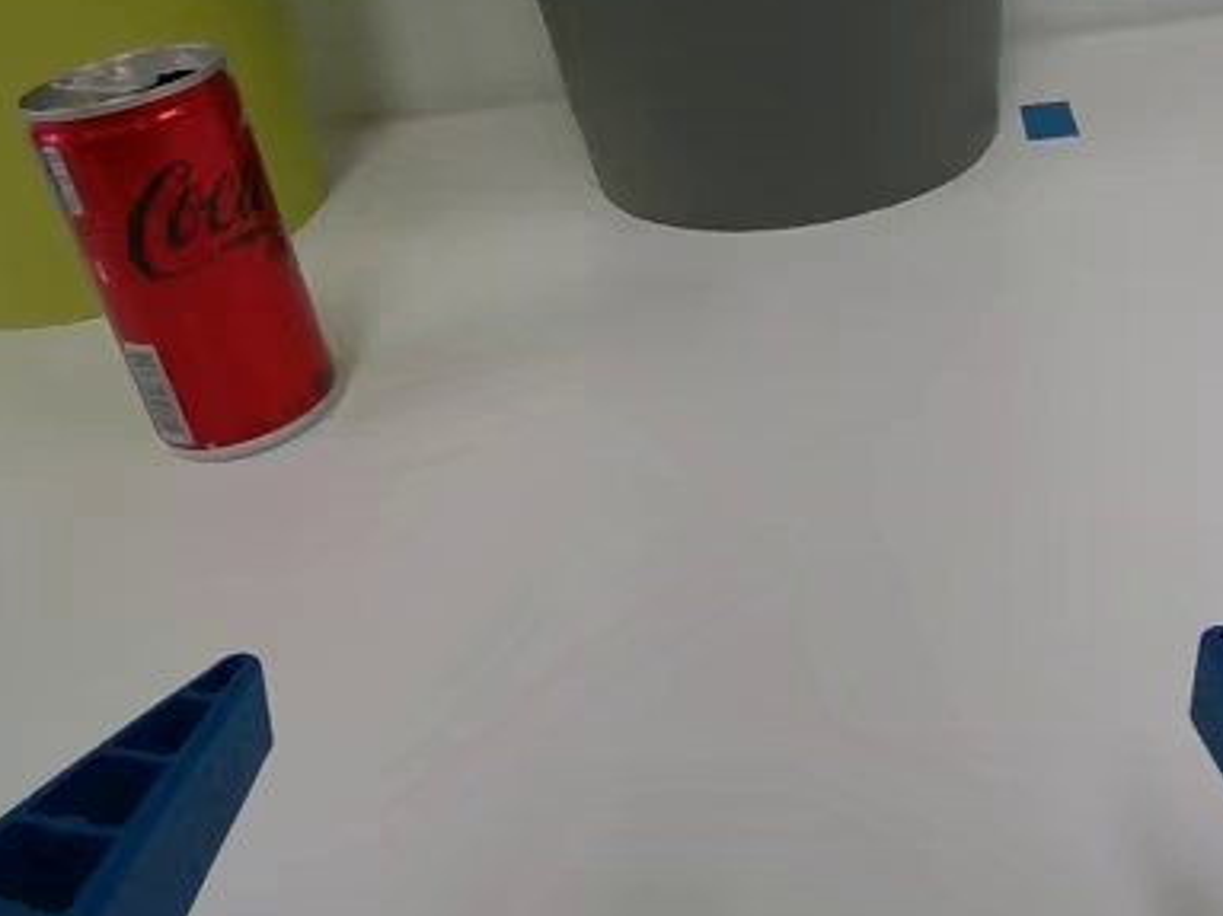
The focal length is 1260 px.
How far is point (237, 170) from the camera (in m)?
0.327
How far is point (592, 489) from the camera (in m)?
0.313
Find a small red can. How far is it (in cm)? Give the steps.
Pixel: (164, 189)
Edges: (112, 62), (265, 444)
Span in pixels = √((265 − 112)² + (444 − 62)²) = 412 px
Physical span ≈ 11.1 cm
Depth = focal length × physical span / span in pixels = 1260 × 11.1 / 412 = 33.9 cm
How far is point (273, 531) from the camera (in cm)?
31.8
